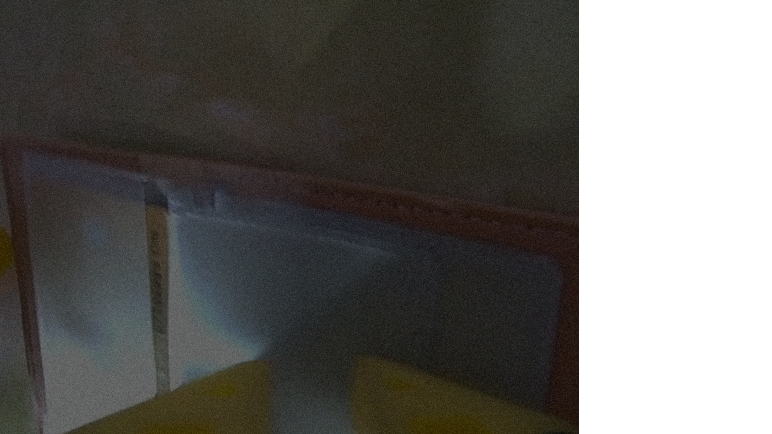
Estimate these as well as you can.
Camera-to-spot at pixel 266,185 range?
Seen from the camera, the spot at pixel 266,185 lies at a depth of 107 mm.
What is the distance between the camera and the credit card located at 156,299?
From the look of it, the credit card located at 156,299 is 126 mm from the camera.
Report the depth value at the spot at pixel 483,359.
In camera coordinates, the spot at pixel 483,359 has a depth of 86 mm.
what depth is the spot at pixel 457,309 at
The image puts the spot at pixel 457,309 at a depth of 87 mm.
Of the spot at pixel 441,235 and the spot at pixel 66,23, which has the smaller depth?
Of the spot at pixel 441,235 and the spot at pixel 66,23, the shallower in depth is the spot at pixel 441,235.
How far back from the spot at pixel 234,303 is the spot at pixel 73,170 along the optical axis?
The depth gap between the spot at pixel 234,303 and the farther spot at pixel 73,170 is 21 mm.
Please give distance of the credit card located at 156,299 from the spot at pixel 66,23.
Going straight from the credit card located at 156,299 to the spot at pixel 66,23 covers 77 mm.
